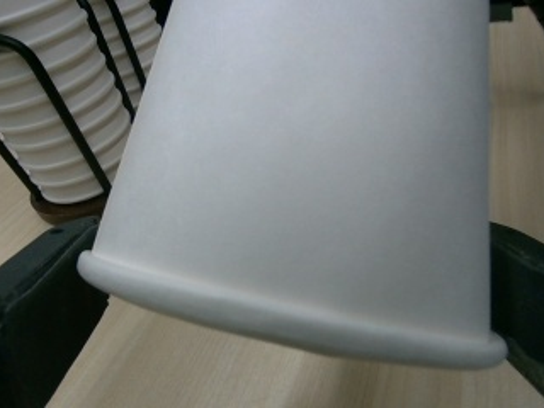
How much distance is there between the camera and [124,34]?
27.5 cm

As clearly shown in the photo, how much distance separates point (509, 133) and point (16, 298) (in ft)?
0.956

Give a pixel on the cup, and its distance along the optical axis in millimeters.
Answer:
(310, 170), 55 millimeters

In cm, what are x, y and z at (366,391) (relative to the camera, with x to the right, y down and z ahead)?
(3.8, 7.6, 15.2)

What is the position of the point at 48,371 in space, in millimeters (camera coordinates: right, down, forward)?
(-42, 31, 65)

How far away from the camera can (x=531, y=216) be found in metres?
0.205

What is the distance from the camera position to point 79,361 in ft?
0.586

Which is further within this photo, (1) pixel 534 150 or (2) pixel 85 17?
(1) pixel 534 150

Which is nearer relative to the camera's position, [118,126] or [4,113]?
[4,113]

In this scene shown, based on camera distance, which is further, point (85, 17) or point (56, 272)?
point (85, 17)

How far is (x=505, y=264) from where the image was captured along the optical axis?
7.2 centimetres

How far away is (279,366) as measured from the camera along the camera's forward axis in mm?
164

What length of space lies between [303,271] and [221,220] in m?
0.014

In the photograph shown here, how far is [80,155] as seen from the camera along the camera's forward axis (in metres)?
0.235

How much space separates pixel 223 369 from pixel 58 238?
11.6cm

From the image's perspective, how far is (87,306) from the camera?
0.076 meters

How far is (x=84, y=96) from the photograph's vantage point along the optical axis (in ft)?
0.732
